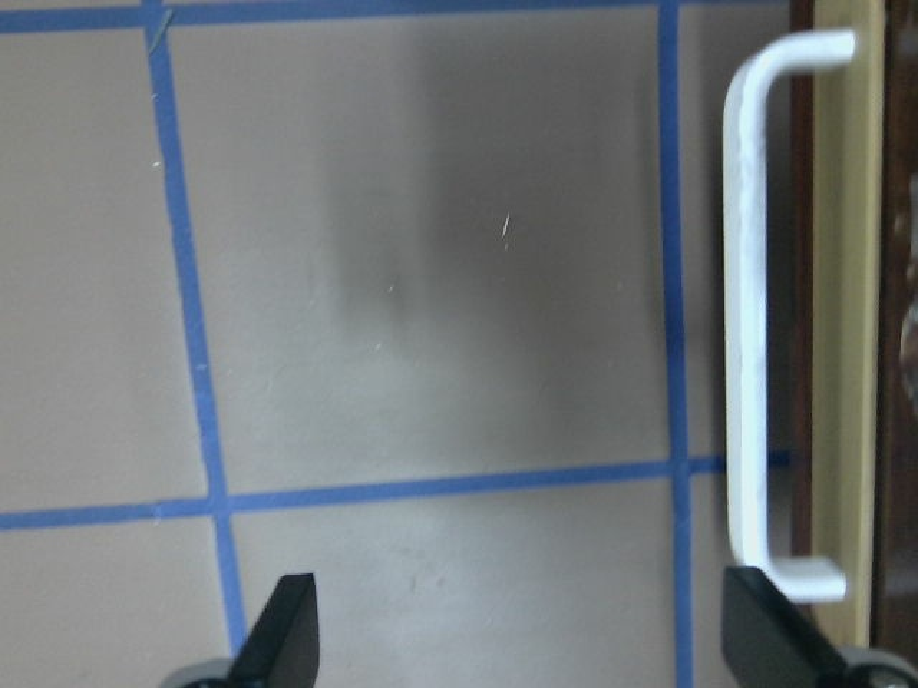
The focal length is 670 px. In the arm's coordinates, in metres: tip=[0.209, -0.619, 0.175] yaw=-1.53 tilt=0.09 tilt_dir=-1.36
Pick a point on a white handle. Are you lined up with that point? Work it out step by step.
White handle: at (808, 579)
Going straight down, the gripper lands at: (457, 422)
Error right in the picture: about 0.128 m
Error up in the picture: about -0.045 m
Picture right, in the arm's axes = (cos(yaw), sin(yaw)) = (cos(-1.53), sin(-1.53)) = (0.041, -0.999)
Picture up, in the arm's axes = (-sin(yaw), cos(yaw)) = (0.999, 0.041)
Move = error right * picture right + error up * picture up = 0.128 * (0.041, -0.999) + (-0.045) * (0.999, 0.041) = (-0.040, -0.130) m
New position = tip + move = (0.209, -0.619) + (-0.040, -0.130) = (0.169, -0.749) m
Distance to move = sqrt((-0.040)^2 + (-0.130)^2) = 0.136 m
Lined up (within 0.02 m)? 0.136 >= 0.02, so no
